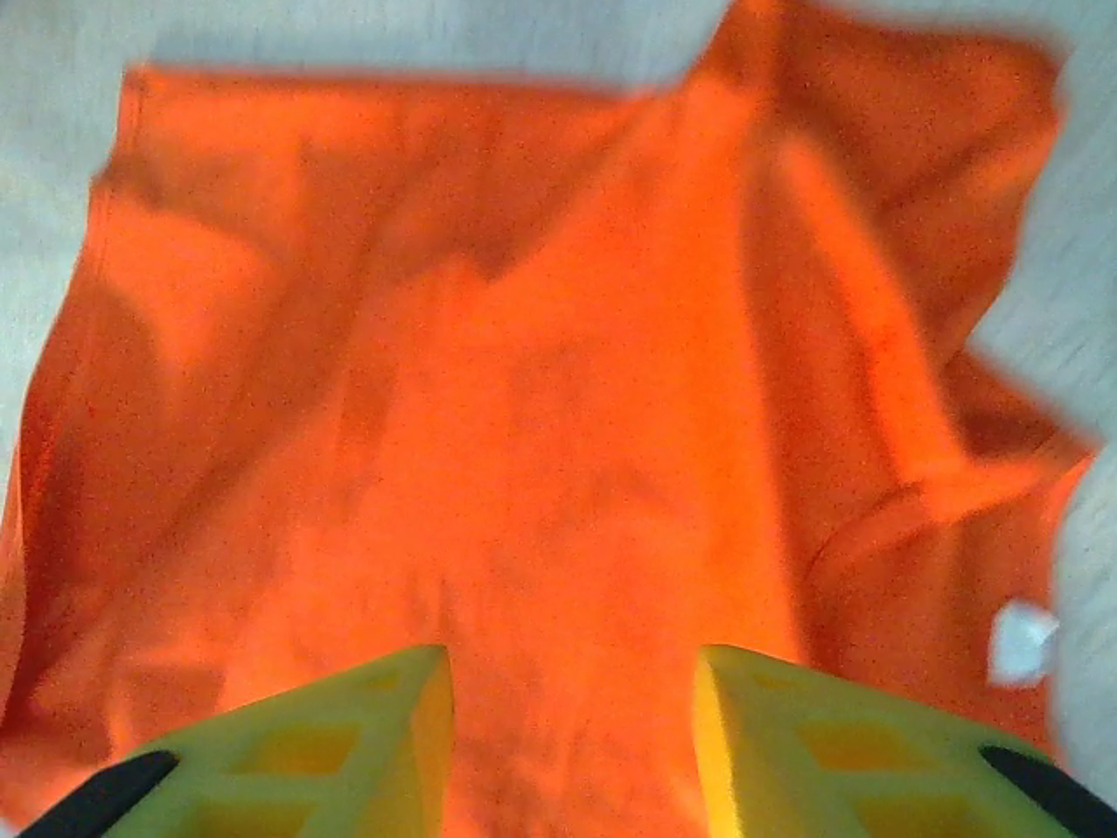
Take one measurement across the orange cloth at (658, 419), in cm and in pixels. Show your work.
Actual size ≈ 52.3 cm
Edge pixels: (23, 419), (1046, 419)
Apparent size = 1046 - 23 = 1023 px
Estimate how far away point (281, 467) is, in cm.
35.4
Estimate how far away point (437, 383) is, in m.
0.337
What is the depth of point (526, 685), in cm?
29.8
